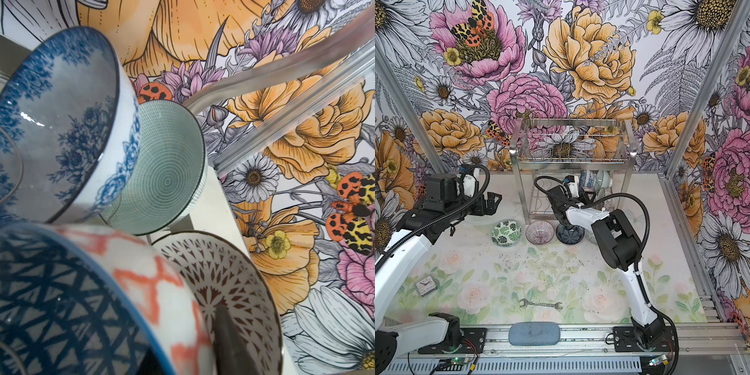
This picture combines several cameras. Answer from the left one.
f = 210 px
What's the along-axis gap between the gripper tips and the white lattice bowl near (229,285), in cm? Reply in plain English.
=> Ignoring sideways offset, the white lattice bowl near (229,285) is ahead of the fingertips along the gripper's axis by 5.1 cm.
Need the left-right offset of the blue floral bowl near (54,130) wrt the fingertips. (in cm) Reply in plain English.
=> The side-to-side move that centers the gripper on the blue floral bowl near (54,130) is 10.8 cm left.
Is the mint bowl near (167,169) on the gripper's right or left side? Reply in plain English.
=> In the photo, the mint bowl near (167,169) is found to the left of the gripper.
From the fingertips, how far forward (along the gripper axis) is the mint bowl near (167,169), in cm? Reply in plain English.
=> Looking down the gripper's axis, the fingertips are behind the mint bowl near (167,169) by 10.8 cm.
left or right for the white lattice bowl near (229,285)
Reply in plain English.
=> The white lattice bowl near (229,285) lies to the gripper's right.
In the tool frame, what's the up-or-down component of the offset to the blue floral bowl near (54,130) from the tool axis, in cm? Reply in plain English.
=> In the gripper frame, the vertical correction needed to align with the blue floral bowl near (54,130) is 5.9 cm up.
